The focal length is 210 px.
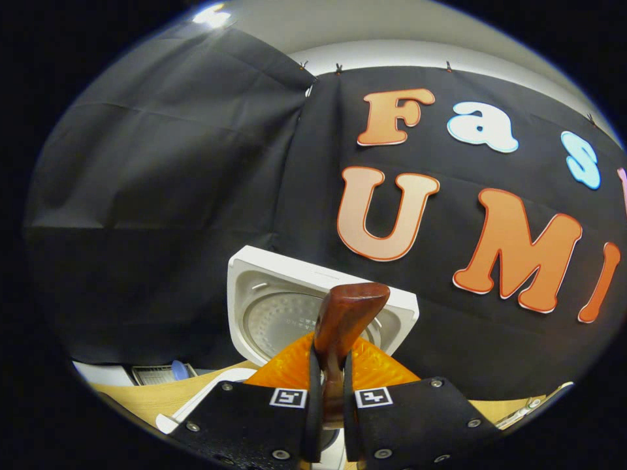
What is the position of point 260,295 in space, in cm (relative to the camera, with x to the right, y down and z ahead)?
(-6.2, 7.9, 23.0)

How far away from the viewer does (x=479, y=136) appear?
40.1 cm

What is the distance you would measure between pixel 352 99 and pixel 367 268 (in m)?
0.73

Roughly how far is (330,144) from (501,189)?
59.8 cm

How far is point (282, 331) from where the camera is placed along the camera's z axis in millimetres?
245

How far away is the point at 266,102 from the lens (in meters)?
0.73

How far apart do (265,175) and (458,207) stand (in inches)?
28.49

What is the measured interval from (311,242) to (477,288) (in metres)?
0.56

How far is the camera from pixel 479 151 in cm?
40.5

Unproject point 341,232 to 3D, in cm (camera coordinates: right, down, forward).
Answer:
(8.7, -0.8, 65.6)

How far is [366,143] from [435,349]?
0.77 m

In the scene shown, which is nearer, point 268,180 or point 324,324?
point 324,324

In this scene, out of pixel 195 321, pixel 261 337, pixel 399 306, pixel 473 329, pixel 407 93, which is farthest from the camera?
pixel 195 321

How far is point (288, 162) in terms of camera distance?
2.678ft

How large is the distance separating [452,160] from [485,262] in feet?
1.07

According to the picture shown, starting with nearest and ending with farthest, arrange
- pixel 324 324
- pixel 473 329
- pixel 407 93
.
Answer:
1. pixel 324 324
2. pixel 473 329
3. pixel 407 93

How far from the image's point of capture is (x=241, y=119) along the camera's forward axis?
694 mm

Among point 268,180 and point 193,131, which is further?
point 268,180

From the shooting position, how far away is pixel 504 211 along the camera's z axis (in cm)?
36.6

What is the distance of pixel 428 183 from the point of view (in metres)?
0.50

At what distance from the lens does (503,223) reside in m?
0.37

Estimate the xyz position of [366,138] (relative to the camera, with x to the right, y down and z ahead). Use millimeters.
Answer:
(171, -370, 623)
